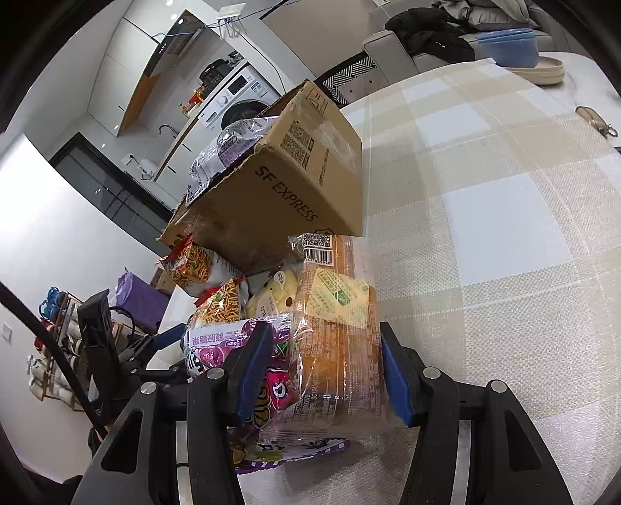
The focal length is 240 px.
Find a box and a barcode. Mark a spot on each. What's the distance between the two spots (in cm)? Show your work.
Box: at (298, 183), depth ≈ 14.9 cm
Barcode: at (320, 256), depth ≈ 12.9 cm
Gap across the image ≈ 5.2 cm
Depth gap = 14.9 - 12.9 = 2.0 cm
Total distance = √(gap across the image² + depth gap²) = √(5.2² + 2.0²) = 5.6 cm
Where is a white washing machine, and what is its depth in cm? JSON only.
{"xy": [248, 93], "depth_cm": 139.3}
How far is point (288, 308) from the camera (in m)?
0.18
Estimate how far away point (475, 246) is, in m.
0.13
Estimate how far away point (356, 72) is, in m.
1.55
